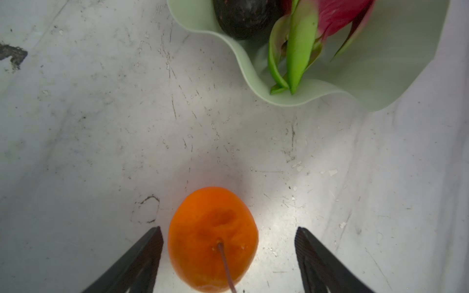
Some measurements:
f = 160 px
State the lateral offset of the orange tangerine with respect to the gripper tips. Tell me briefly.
Approximately 1.0 centimeters left.
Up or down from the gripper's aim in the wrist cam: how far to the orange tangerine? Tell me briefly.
About 0.9 centimeters down.
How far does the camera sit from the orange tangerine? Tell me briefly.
About 10.2 centimeters.
